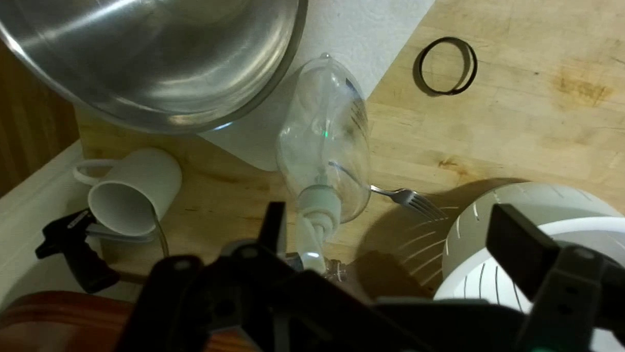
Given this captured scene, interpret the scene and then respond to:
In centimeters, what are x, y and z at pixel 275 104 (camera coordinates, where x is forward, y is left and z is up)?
(45.1, 4.5, 8.6)

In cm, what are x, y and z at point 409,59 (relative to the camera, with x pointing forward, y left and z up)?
(41.3, -10.6, 12.8)

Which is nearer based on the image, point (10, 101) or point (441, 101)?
point (441, 101)

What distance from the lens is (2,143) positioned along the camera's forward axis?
4.838 feet

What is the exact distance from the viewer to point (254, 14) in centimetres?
39.5

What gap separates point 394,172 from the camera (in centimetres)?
49.7

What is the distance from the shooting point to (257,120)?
1.507 ft

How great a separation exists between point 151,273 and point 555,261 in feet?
0.384

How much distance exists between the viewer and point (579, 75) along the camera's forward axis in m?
0.406

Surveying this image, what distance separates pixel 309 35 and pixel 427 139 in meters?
0.189

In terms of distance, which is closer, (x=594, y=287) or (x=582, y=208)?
(x=594, y=287)

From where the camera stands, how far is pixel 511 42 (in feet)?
1.294

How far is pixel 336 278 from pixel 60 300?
366 mm

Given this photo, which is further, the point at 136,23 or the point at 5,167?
the point at 5,167

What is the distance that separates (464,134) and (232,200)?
12.71 inches

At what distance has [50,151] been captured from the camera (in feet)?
4.814

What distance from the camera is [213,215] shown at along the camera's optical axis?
56.5 centimetres

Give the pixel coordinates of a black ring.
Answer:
[447,66]

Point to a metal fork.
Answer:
(407, 197)
